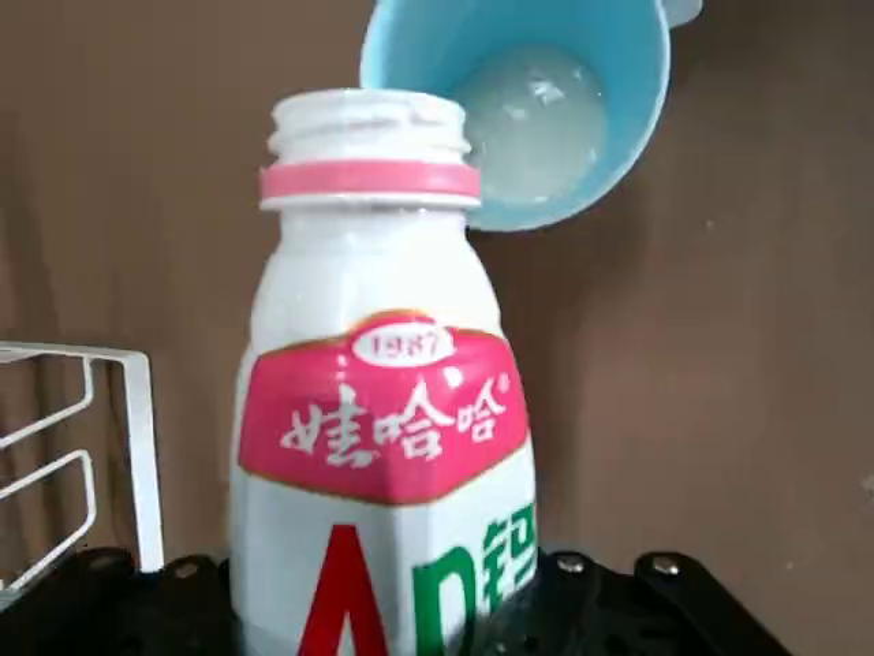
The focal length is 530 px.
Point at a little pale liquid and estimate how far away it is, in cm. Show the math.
Position in the image: (526, 115)
Opposite edges: (518, 47), (553, 197)
Size in the image = sqrt((553 - 518)^2 + (197 - 47)^2) = 154 px
Real size: about 5.5 cm
Depth = focal length * real size / size in the image = 530 * 5.5 / 154 = 18.9 cm
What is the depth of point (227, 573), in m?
0.103
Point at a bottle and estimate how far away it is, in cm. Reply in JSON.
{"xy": [384, 453], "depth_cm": 7.4}
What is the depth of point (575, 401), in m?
0.224
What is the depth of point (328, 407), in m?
0.074
